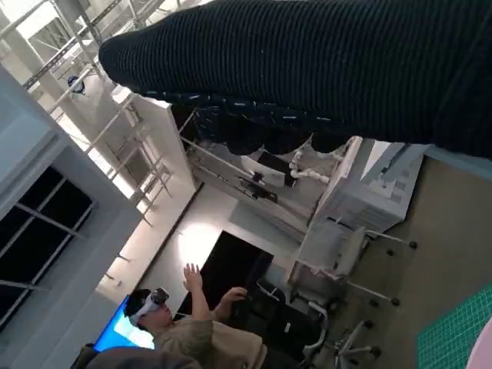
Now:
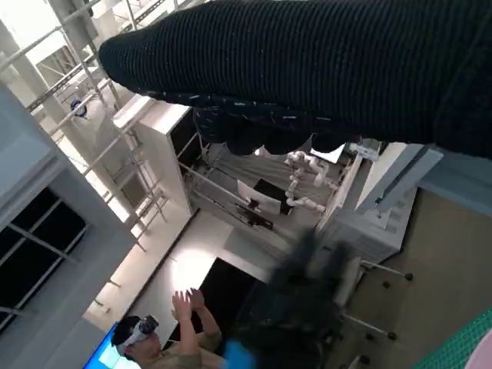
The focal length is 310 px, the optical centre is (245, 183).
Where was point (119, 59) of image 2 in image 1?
on the gripper
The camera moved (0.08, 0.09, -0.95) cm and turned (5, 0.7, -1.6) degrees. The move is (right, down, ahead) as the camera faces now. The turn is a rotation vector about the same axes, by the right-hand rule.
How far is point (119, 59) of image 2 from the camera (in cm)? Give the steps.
Same point in image 1: it moves with the camera, so can't triangulate
Estimated depth ≈ 9.1 cm
